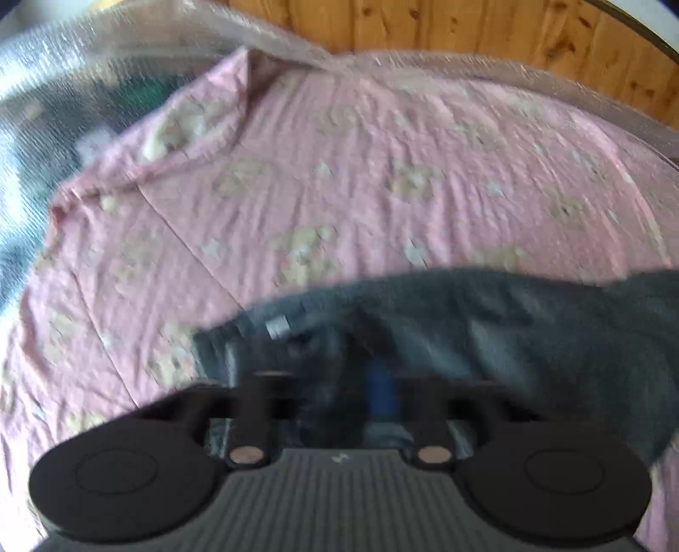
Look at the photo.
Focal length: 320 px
- distance from camera to the surface at 307,242: 25.5 cm.
- the surface at 307,242 ↔ the surface at 405,188 distance: 10.5 cm.
- measured depth of the surface at 506,156: 30.0 cm.
- camera range to the surface at 405,188: 27.8 cm.
- less depth (the surface at 259,439 vs the surface at 168,169): The surface at 259,439.
- camera-to-surface at 232,288 distance: 23.9 cm.
- the surface at 405,61 depth from viewpoint: 35.6 cm.
- direct distance the surface at 232,288–the surface at 506,156: 31.3 cm.
